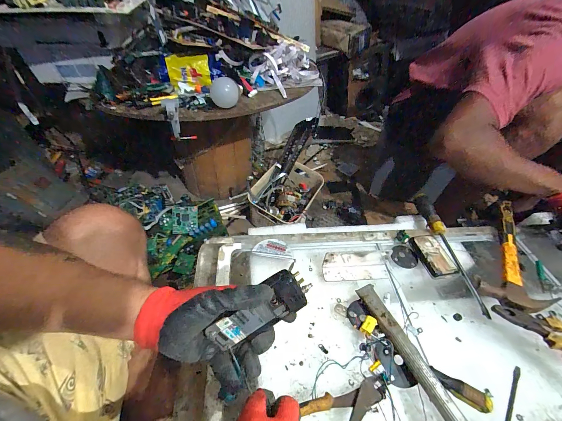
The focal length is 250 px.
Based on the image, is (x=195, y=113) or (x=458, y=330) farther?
(x=195, y=113)

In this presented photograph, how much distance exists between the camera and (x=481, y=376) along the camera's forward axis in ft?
1.30

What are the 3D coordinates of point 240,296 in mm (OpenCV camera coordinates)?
(-43, 90, 267)

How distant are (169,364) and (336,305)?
0.39 m

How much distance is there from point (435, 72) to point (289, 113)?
68.9 cm

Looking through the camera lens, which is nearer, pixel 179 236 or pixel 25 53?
pixel 25 53

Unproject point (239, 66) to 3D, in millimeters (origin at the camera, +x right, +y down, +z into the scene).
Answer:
(-105, -368, 649)

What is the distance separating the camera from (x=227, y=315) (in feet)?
0.92

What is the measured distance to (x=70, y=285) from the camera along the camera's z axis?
0.28m

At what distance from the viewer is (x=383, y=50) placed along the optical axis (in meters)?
1.59

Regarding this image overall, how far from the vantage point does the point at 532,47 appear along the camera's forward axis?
21.00 inches

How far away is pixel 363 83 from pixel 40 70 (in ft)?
5.30

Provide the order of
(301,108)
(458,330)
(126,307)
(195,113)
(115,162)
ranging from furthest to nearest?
(301,108) → (115,162) → (195,113) → (458,330) → (126,307)

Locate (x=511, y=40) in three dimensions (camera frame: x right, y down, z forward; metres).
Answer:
(0.518, -0.382, 0.570)

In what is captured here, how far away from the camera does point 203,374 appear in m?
0.38

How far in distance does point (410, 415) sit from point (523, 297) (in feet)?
1.02

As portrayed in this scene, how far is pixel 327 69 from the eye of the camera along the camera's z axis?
5.043ft

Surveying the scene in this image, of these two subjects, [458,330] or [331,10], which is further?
[331,10]

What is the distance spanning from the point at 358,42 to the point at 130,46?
4.348 ft

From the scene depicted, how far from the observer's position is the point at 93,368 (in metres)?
0.34

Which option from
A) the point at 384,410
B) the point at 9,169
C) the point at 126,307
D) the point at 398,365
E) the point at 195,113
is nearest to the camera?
the point at 126,307

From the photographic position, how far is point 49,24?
1.802 feet

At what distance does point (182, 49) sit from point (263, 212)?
500 mm
